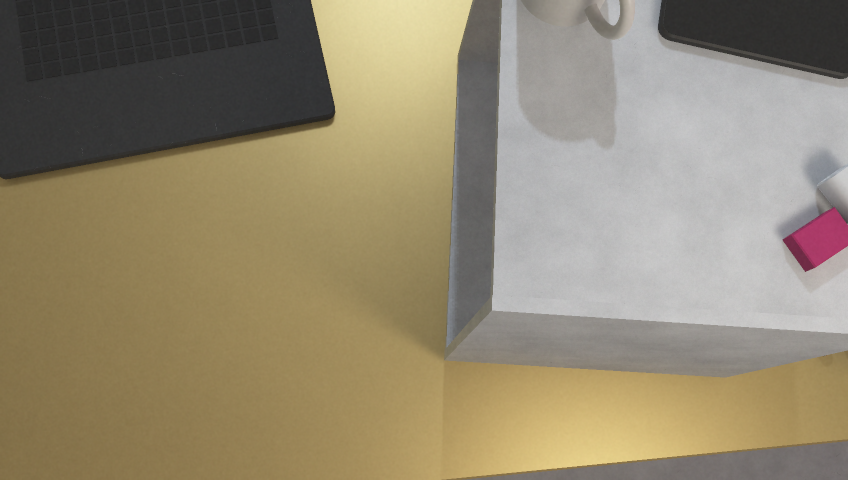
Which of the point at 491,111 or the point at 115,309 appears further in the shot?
the point at 491,111

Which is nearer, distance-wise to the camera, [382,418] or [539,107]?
[539,107]

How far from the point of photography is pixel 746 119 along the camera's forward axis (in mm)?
637

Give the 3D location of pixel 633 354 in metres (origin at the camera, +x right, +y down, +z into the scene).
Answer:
(0.184, 0.101, 0.760)

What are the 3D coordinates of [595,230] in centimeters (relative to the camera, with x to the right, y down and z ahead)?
(12.0, -0.7, 60.5)

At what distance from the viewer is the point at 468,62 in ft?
3.103

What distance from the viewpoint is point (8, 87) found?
0.893m

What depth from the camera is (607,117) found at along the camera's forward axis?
2.059 ft

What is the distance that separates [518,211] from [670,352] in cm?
22.7

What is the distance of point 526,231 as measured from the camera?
0.601 m

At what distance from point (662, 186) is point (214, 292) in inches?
18.39

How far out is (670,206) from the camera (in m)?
0.614

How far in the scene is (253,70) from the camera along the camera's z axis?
0.920 m

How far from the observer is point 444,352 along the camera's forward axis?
875mm

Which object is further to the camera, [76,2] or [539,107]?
[76,2]

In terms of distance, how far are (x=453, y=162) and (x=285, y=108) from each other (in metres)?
0.187

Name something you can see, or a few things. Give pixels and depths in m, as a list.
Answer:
- block (818, 239): 0.602 m

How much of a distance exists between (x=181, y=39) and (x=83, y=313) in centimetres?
30.5
